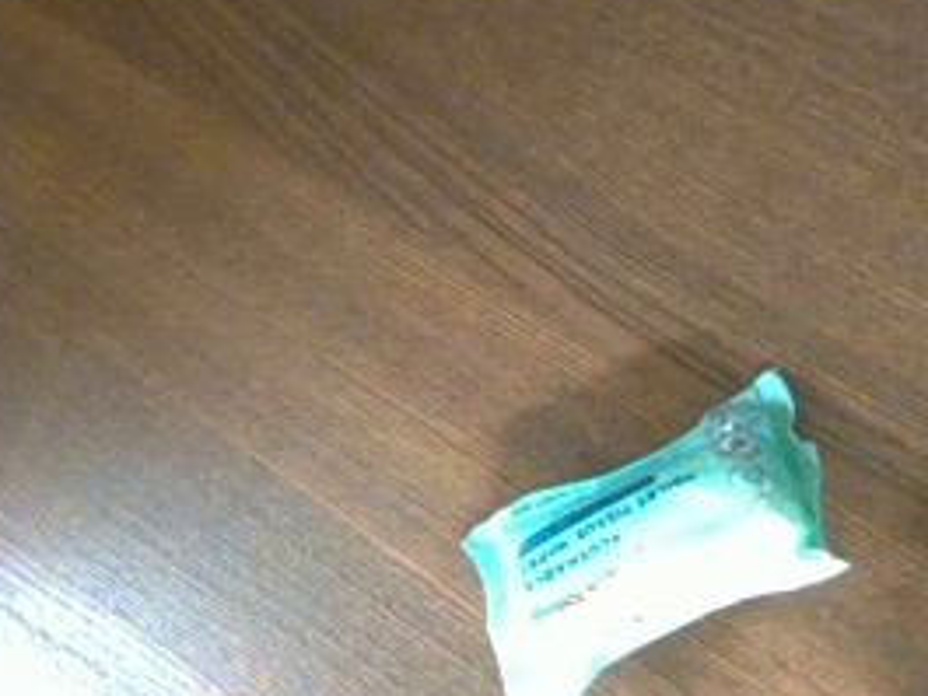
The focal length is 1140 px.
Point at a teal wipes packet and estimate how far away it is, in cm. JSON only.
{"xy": [618, 554], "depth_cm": 34.4}
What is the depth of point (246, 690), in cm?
39.3
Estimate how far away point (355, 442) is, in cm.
41.1
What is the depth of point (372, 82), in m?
0.45
